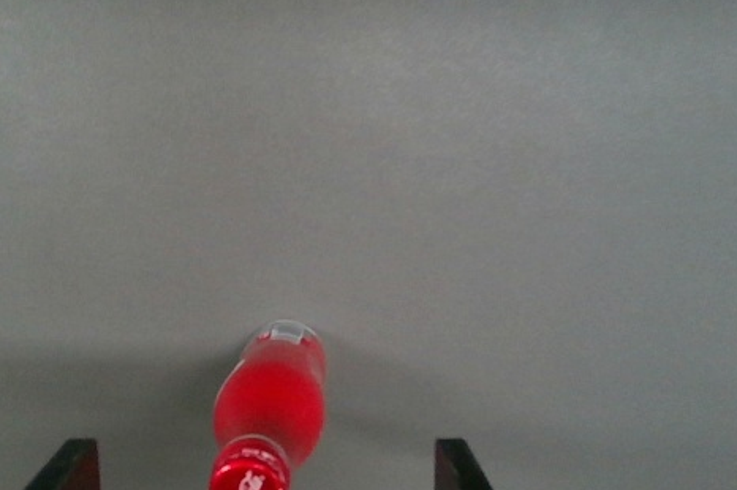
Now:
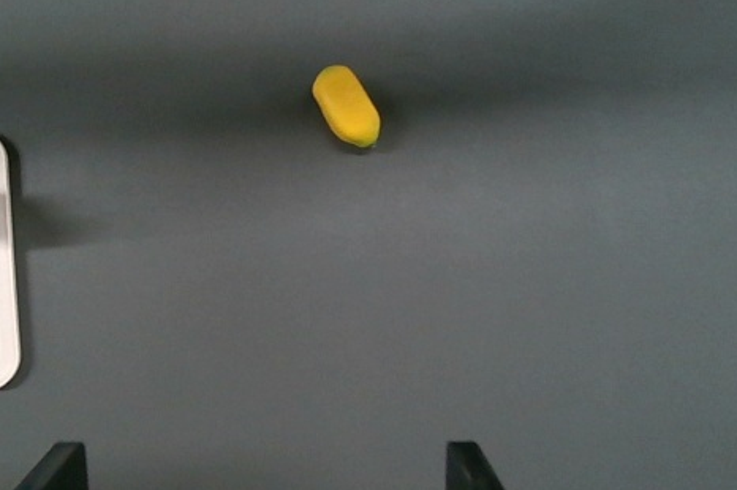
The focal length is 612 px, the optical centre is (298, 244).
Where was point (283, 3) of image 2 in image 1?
out of view
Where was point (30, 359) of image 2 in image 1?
out of view
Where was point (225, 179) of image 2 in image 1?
out of view
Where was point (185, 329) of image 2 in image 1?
[97, 195]
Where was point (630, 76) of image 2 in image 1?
out of view
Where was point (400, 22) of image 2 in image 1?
out of view
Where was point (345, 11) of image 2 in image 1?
out of view
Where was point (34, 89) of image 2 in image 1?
out of view
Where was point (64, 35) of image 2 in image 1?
out of view
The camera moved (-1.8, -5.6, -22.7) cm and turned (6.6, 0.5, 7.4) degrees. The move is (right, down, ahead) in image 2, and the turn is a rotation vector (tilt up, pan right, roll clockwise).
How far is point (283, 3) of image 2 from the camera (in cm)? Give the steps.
Same point in image 1: out of view, so can't triangulate
Depth by eye ≈ 63.1 cm
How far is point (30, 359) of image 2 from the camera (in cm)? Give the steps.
Same point in image 1: out of view, so can't triangulate
Depth by eye ≈ 61.7 cm
